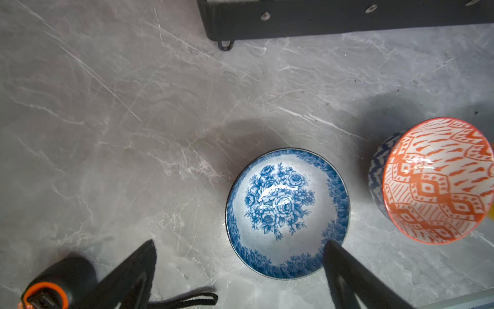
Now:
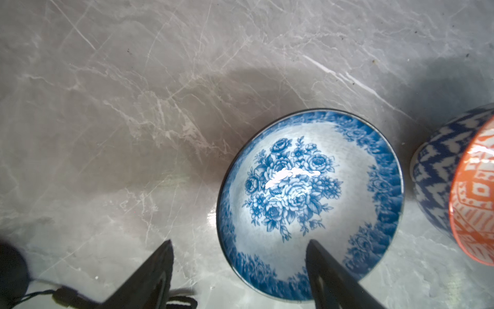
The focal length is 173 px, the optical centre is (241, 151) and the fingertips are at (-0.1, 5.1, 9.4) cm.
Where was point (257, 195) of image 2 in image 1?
[254, 207]
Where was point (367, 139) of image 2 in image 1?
[318, 162]
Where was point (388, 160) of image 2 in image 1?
[334, 174]
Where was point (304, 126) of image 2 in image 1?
[278, 157]
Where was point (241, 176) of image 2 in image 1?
[241, 194]
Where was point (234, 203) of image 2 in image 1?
[237, 214]
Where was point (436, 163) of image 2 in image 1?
[374, 172]
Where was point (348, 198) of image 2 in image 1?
[320, 203]
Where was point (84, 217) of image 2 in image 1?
[134, 234]
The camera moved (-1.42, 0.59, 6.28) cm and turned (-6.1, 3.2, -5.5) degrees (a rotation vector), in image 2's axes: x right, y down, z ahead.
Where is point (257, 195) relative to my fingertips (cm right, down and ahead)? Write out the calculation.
In image 1: (254, 207)
Lens distortion: small
With the camera's turn undone = (254, 207) rotated by (6.1, -3.2, 5.5) degrees = (240, 188)
Parallax in x = 240 − 257 = -17 px
Pixels from centre = 240 − 241 = -1 px
Depth = (focal length × move right − pixels from centre × move ahead) ÷ parallax = (173 × (-1.42) − (-1) × 6.28) ÷ (-17) = (-245.66 − (-6.28)) ÷ (-17) = -239.38 ÷ (-17) = 14.1 cm
Right of the camera ≈ 1.3 cm
Down from the camera ≈ 3.4 cm
From the fingertips = (right, down, depth) − fingertips = (1.3, 3.4, 14.1) − (-0.1, 5.1, 9.4) = (1.4, -1.7, 4.7) cm
Between the fingers? no
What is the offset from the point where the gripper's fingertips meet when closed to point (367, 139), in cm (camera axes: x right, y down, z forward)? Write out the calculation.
In image 1: (318, 162)
Lens distortion: small
With the camera's turn undone = (318, 162) rotated by (6.1, -3.2, 5.5) degrees = (306, 150)
Parallax in x = 306 − 367 = -61 px
Pixels from centre = 306 − 241 = 65 px
Depth = (focal length × move right − pixels from centre × move ahead) ÷ parallax = (173 × (-1.42) − 65 × 6.28) ÷ (-61) = (-245.66 − 408.2) ÷ (-61) = -653.86 ÷ (-61) = 10.7 cm
Right of the camera = (x − centre x) × depth ÷ focal length = (367 − 241) × 10.7 ÷ 173 = 7.8 cm
Down from the camera = (y − centre y) × depth ÷ focal length = (139 − 151) × 10.7 ÷ 173 = -0.7 cm
From the fingertips = (right, down, depth) − fingertips = (7.8, -0.7, 10.7) − (-0.1, 5.1, 9.4) = (7.9, -5.8, 1.3) cm
Between the fingers? no
